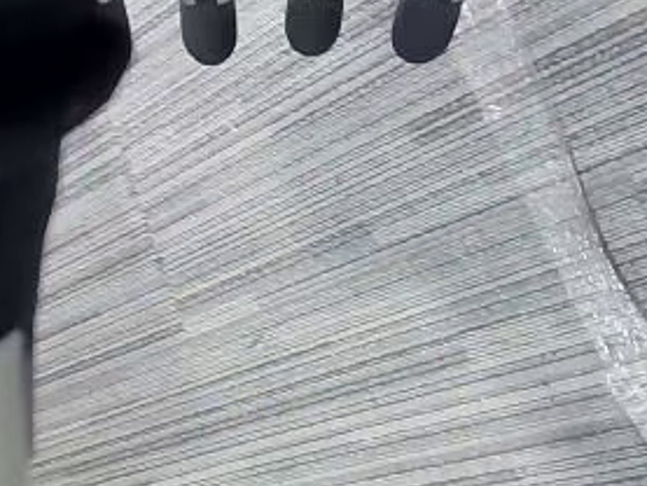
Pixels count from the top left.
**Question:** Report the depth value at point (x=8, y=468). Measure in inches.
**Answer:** 2.6 inches.

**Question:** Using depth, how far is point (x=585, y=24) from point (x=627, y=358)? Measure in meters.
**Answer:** 0.265 meters.

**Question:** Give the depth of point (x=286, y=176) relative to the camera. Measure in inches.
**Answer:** 28.1 inches.

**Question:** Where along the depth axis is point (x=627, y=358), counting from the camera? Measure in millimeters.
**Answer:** 610 millimeters.

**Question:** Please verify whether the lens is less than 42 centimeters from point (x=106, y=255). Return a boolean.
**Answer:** False

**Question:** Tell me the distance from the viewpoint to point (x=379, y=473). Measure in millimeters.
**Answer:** 715 millimeters.

